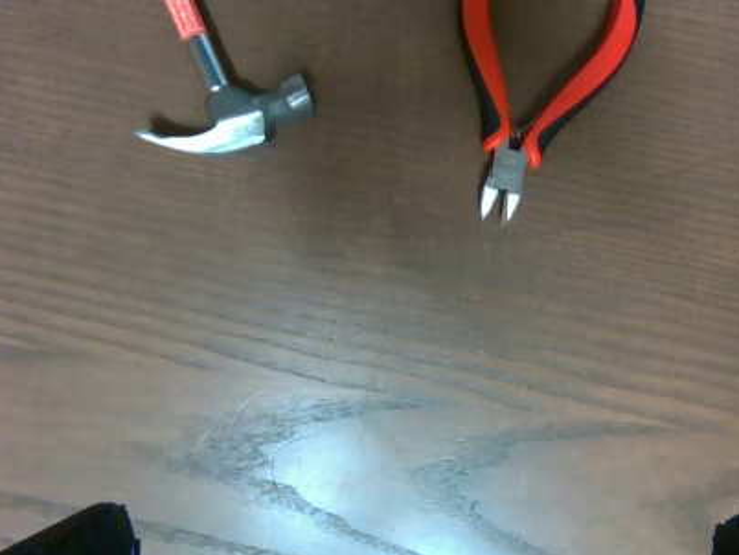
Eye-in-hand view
Turn this photo 90° to the right: does the red-handled pliers located at 517,144 end up below or above the small hammer located at 247,113?

below

Scanning the photo from left to right, which object comes up first: the small hammer located at 247,113 or the red-handled pliers located at 517,144?

the small hammer

